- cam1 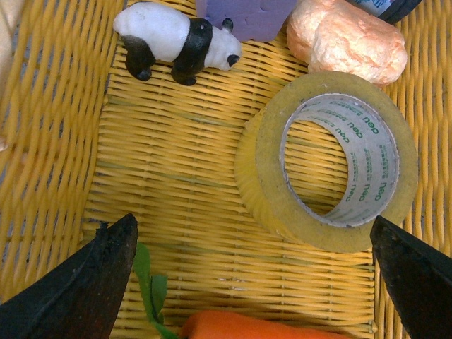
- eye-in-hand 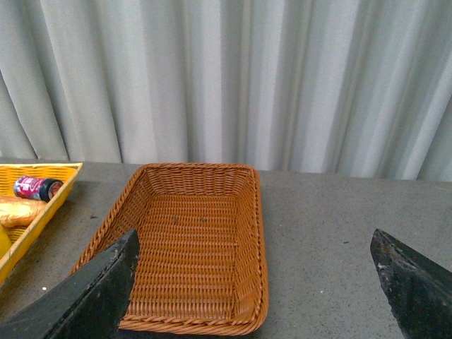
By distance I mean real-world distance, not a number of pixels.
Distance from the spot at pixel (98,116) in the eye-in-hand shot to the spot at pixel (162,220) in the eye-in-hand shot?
roughly 0.319 m
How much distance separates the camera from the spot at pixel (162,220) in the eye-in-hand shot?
The camera is 0.517 m from the spot at pixel (162,220) in the eye-in-hand shot.
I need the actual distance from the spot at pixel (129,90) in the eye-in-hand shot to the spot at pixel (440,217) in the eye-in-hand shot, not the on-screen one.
Around 0.709 m, point to point.
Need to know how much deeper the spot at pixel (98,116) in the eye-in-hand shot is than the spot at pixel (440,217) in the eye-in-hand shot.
Around 0.110 m deeper.
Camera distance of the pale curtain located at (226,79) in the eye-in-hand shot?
Its depth is about 0.613 m.
